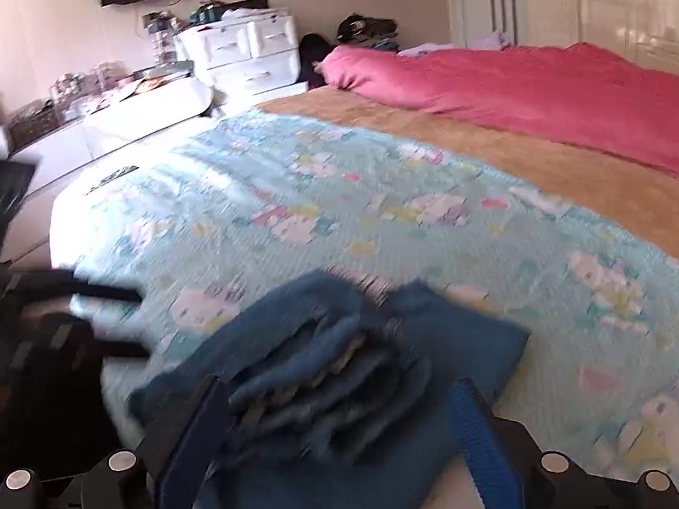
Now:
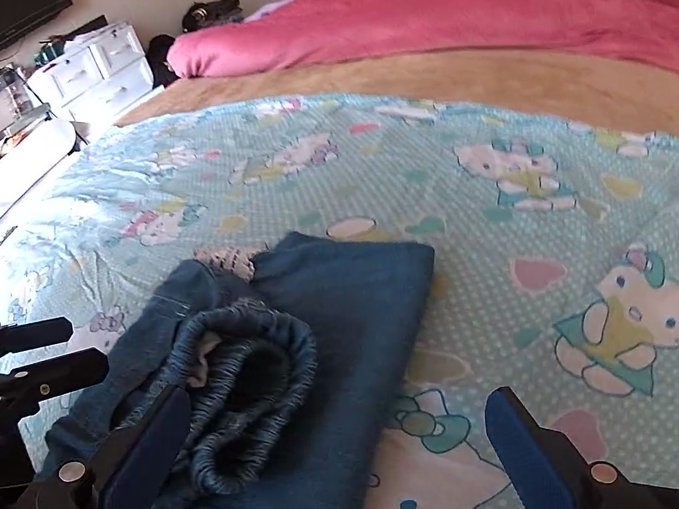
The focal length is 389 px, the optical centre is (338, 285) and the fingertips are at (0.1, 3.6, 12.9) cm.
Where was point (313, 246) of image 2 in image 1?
[433, 300]
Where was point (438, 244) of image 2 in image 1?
[531, 333]
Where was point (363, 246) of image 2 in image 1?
[472, 315]
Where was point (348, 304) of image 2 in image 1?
[449, 358]
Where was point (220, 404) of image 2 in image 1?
[347, 392]
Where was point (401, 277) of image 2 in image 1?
[496, 351]
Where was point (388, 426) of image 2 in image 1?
[454, 460]
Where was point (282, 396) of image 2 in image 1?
[387, 405]
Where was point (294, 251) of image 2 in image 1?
[419, 299]
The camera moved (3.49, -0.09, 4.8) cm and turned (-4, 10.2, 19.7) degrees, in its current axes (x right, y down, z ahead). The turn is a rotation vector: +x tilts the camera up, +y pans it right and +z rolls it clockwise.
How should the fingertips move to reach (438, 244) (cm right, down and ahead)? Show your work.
Same point in image 1: (531, 333)
Lens distortion: too large to triangulate
Depth ≈ 25.8 cm
Right of the camera ≈ 6.8 cm
Down from the camera ≈ -2.8 cm
Offset = (right, down, depth) − fingertips = (6.8, -2.8, 25.8) − (0.1, 3.6, 12.9) = (6.7, -6.4, 12.9) cm
If I closed now, would that point be between the fingertips? no
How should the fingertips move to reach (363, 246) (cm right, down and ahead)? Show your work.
Same point in image 1: (472, 315)
Lens distortion: too large to triangulate
Depth ≈ 23.7 cm
Right of the camera = (x − centre x) × depth ÷ focal length = (363 − 338) × 23.7 ÷ 389 = 1.5 cm
Down from the camera = (y − centre y) × depth ÷ focal length = (246 − 285) × 23.7 ÷ 389 = -2.4 cm
Offset = (right, down, depth) − fingertips = (1.5, -2.4, 23.7) − (0.1, 3.6, 12.9) = (1.4, -6.0, 10.8) cm
If I closed now, would that point be between the fingertips? no
